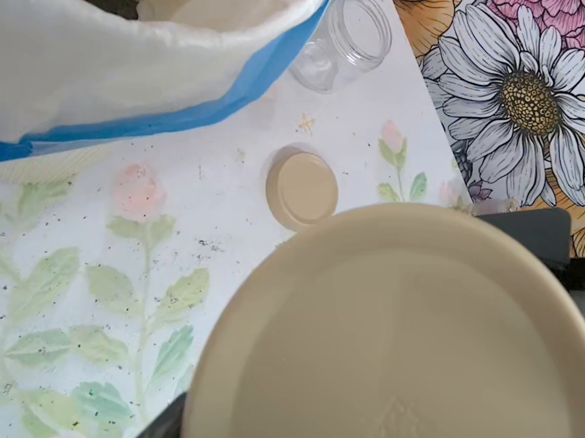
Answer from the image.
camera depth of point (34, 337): 38.6 centimetres
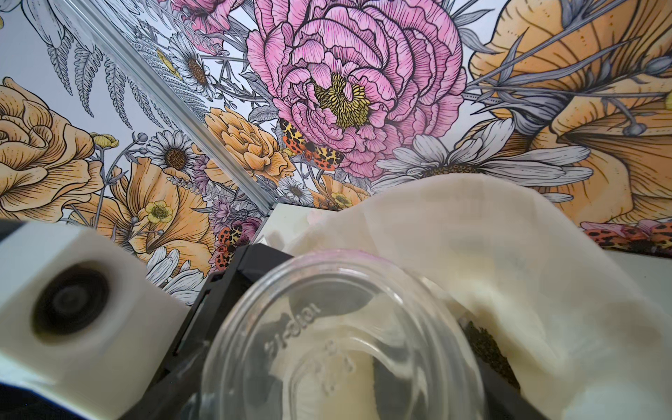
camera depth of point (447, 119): 33.3 centimetres
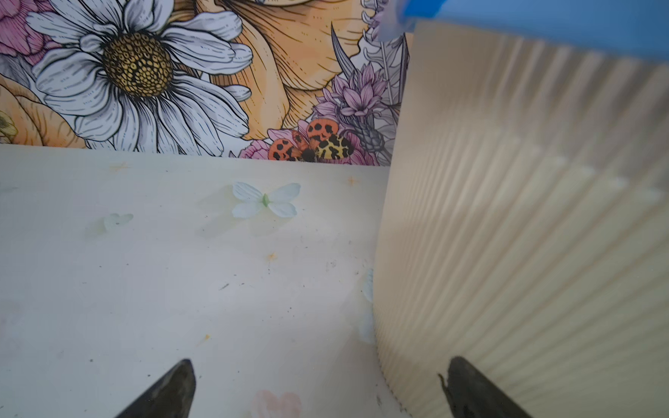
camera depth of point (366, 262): 29.1 centimetres
